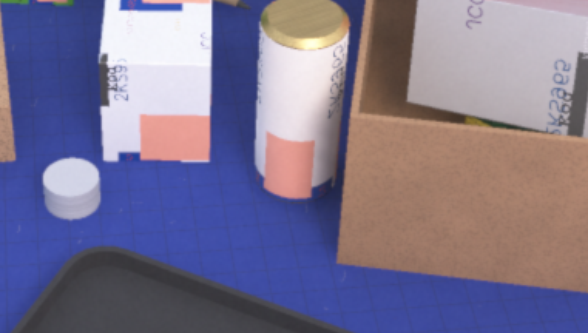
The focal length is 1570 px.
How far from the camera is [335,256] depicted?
973 millimetres

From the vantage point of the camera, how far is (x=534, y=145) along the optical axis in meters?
0.89

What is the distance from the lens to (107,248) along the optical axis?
0.95 meters

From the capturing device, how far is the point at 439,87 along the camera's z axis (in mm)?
1004

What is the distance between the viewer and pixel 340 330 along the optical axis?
90.7 centimetres

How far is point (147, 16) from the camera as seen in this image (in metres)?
1.01

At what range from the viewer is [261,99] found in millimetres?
961

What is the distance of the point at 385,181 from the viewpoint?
0.92 m
